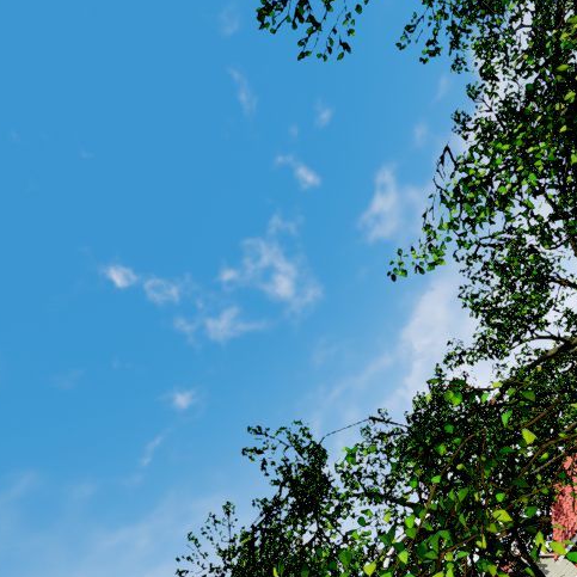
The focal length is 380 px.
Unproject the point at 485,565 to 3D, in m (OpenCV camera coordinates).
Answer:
(1.48, 2.09, 2.66)

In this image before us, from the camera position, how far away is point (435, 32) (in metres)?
10.4

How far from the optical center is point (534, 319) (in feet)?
39.9

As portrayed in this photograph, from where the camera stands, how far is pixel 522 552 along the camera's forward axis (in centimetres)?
1338

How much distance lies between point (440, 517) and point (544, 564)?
40.6 metres

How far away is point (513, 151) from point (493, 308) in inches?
408

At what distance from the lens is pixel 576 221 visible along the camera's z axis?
6.14 meters

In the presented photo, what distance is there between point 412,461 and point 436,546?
0.88m

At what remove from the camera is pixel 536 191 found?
5510 millimetres

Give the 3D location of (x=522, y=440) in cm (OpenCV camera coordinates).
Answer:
(209, 136, 321)

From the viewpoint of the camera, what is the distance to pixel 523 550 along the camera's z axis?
14412 millimetres

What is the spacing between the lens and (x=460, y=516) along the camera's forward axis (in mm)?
2619

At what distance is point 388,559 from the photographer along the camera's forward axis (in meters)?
8.80

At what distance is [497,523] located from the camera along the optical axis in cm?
366

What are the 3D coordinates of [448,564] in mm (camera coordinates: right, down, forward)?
(1230, 2121, 2725)
